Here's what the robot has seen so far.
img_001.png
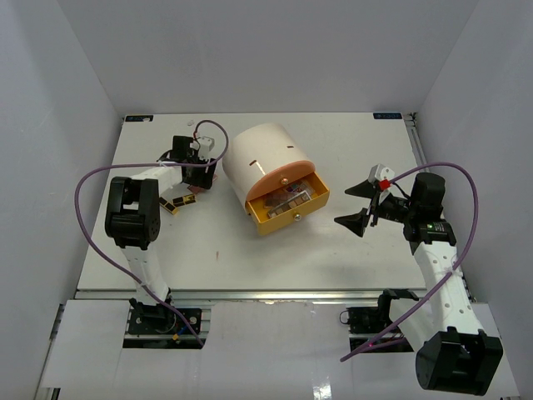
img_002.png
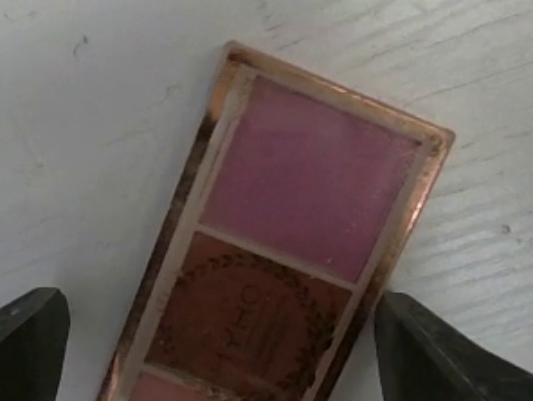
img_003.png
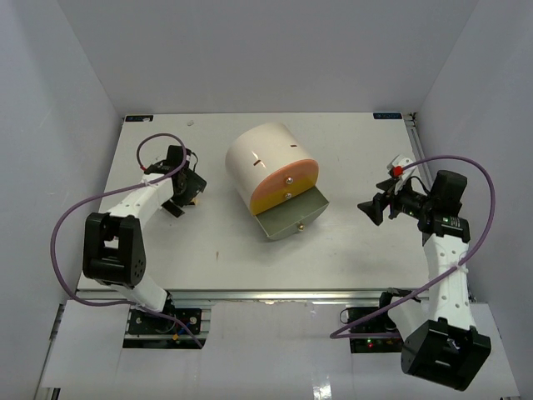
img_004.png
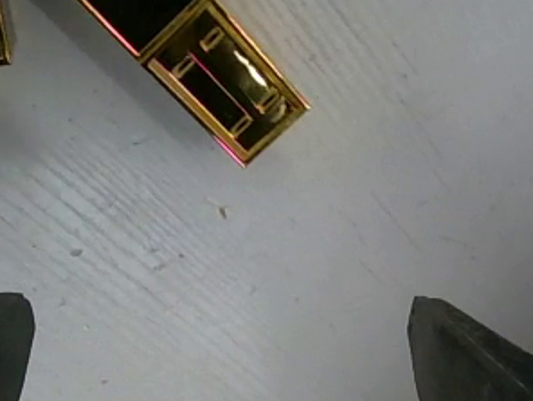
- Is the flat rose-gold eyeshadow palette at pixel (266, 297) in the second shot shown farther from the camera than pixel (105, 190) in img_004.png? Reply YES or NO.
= NO
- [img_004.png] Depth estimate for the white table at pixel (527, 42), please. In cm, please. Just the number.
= 20.6
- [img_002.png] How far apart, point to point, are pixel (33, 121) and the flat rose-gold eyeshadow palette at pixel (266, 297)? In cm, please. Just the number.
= 5.9
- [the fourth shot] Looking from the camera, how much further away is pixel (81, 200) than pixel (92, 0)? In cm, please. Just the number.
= 4.0
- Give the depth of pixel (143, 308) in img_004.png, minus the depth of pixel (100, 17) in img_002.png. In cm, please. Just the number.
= 7.4
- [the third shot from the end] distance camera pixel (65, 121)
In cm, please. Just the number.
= 14.1
